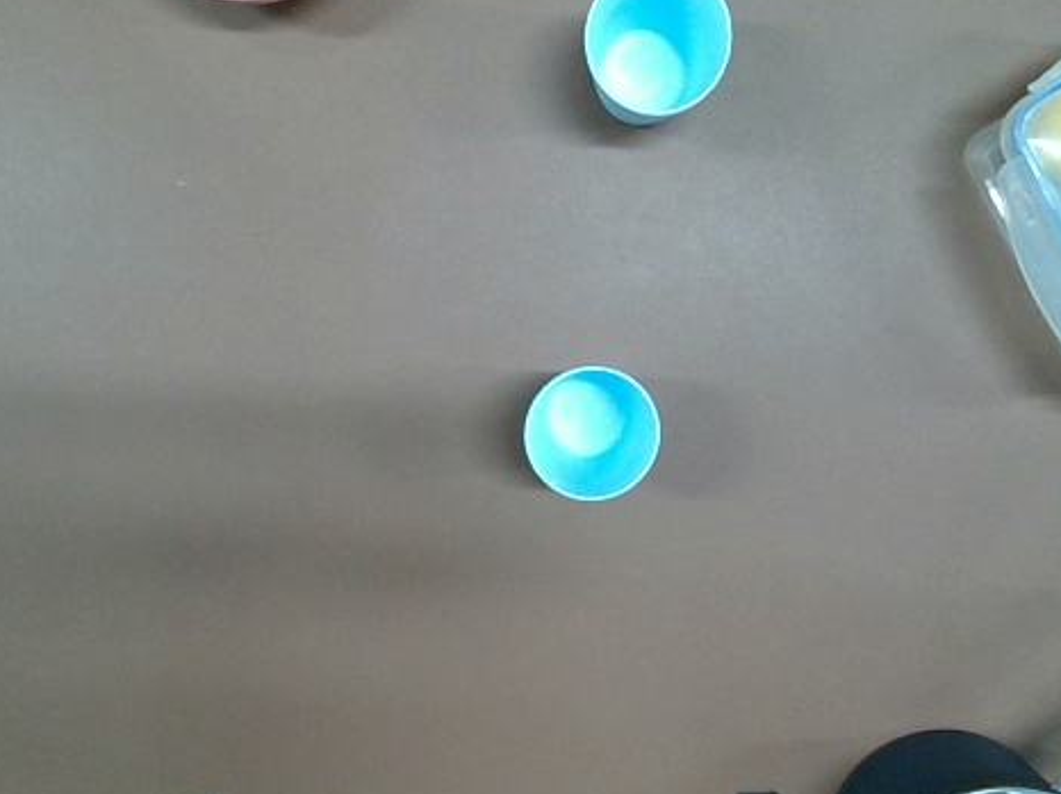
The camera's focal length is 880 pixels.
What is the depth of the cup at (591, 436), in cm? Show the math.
Actual size ≈ 8.3 cm
Edge pixels: (591, 367), (591, 499)
Size in pixels = 499 − 367 = 132 px
Distance from the camera = focal length × actual size / size in pixels = 880 × 8.3 / 132 = 55.3 cm
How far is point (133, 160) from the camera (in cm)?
55.3
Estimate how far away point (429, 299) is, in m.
0.569
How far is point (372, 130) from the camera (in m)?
0.548
